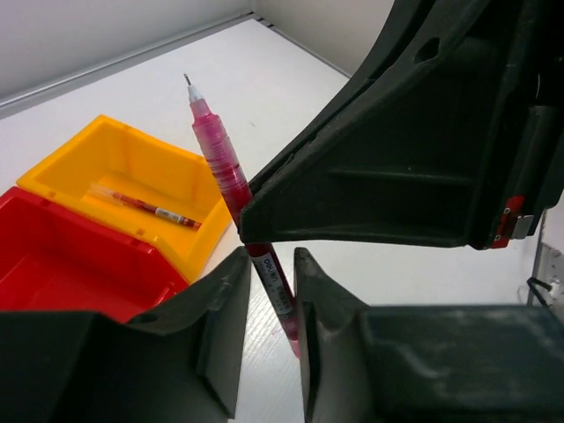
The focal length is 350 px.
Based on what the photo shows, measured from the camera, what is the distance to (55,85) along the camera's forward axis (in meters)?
0.500

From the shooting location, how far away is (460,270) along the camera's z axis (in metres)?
0.484

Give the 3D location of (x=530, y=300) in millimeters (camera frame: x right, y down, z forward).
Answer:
(347, 120, 481)

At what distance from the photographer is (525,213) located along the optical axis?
0.371 ft

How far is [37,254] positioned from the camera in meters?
0.341

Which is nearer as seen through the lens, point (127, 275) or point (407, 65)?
point (407, 65)

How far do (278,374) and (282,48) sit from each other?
0.620m

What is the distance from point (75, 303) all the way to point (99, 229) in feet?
0.281

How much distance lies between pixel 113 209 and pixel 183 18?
0.465m

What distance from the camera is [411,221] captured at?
127 mm

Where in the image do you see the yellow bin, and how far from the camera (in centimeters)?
(98, 163), 39.4 centimeters

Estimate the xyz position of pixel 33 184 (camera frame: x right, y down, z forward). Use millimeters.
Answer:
(-225, -28, 305)

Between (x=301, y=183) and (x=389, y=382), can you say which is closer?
(x=389, y=382)

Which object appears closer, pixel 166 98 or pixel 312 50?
pixel 166 98

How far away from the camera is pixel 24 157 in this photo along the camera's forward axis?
0.409 m

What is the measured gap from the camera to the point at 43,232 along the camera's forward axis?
32.4cm

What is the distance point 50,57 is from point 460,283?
676 millimetres

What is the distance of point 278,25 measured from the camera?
2.626 feet
